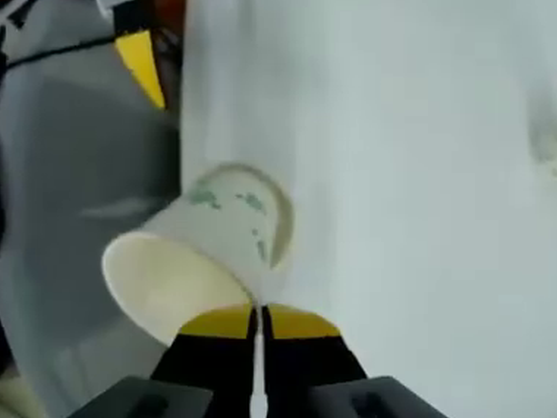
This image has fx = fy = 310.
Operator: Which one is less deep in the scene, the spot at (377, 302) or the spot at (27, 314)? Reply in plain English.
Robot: Of the spot at (27, 314) and the spot at (377, 302), the one nearer the lens is the spot at (27, 314).
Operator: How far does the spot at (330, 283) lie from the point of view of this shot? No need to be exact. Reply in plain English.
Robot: The estimated depth of the spot at (330, 283) from the camera is 284 millimetres.
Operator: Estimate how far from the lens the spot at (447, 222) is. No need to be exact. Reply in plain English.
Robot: The distance between the lens and the spot at (447, 222) is 272 millimetres.
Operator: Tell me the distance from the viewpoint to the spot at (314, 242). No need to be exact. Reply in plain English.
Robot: From the lens, the spot at (314, 242) is about 284 millimetres away.
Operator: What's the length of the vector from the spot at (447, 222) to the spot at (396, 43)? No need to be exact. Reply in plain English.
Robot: The spot at (447, 222) and the spot at (396, 43) are 186 millimetres apart.
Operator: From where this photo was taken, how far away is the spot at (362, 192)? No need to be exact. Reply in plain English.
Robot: The distance between the lens and the spot at (362, 192) is 279 millimetres.
